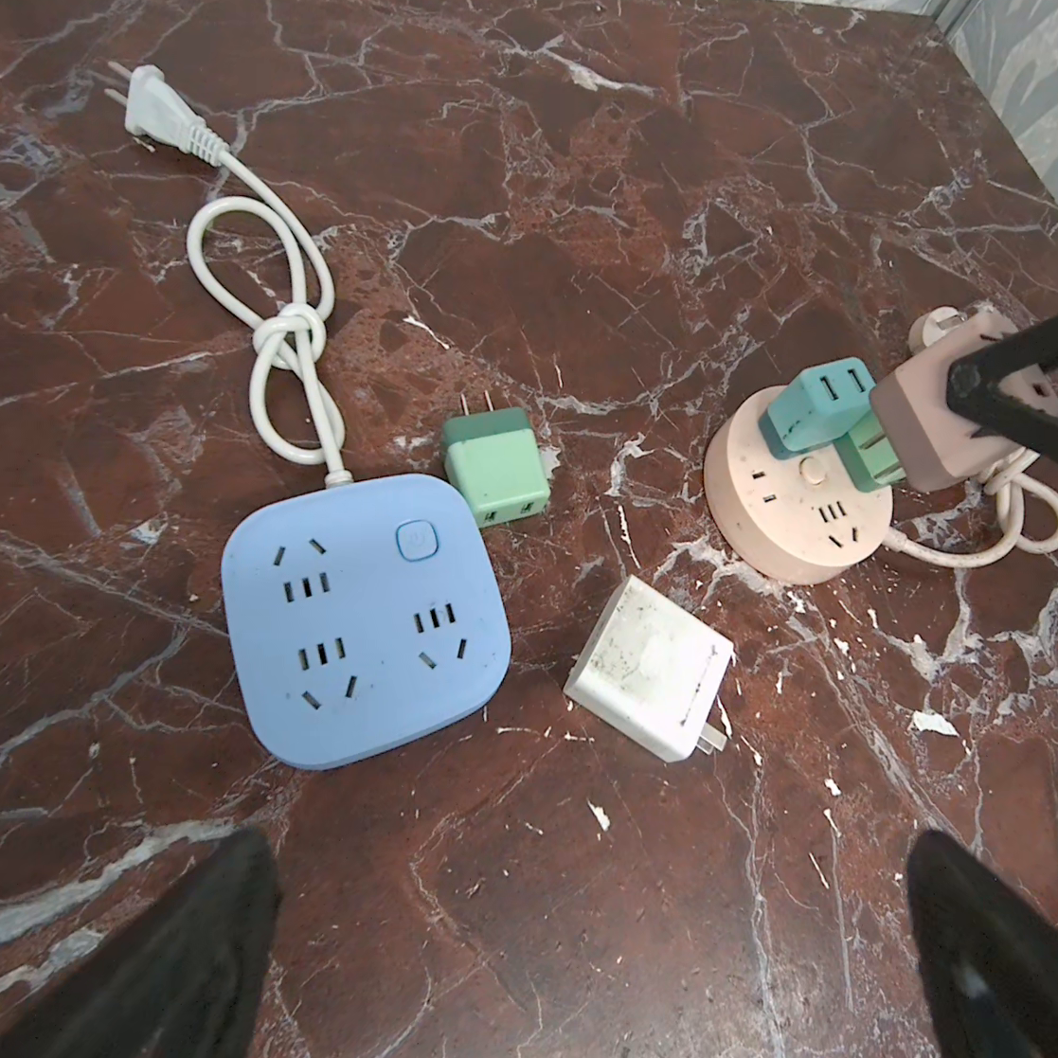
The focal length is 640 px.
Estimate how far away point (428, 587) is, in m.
0.258
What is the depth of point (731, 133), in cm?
48.3
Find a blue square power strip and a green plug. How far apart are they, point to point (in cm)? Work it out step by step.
Blue square power strip: pixel (367, 626), depth ≈ 24.5 cm
Green plug: pixel (493, 453), depth ≈ 29.3 cm
Gap across the image ≈ 7.7 cm
Depth gap = 29.3 - 24.5 = 4.8 cm
Straight-line distance = sqrt(gap across the image^2 + depth gap^2) = sqrt(7.7^2 + 4.8^2) = 9.1 cm
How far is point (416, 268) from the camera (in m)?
0.352
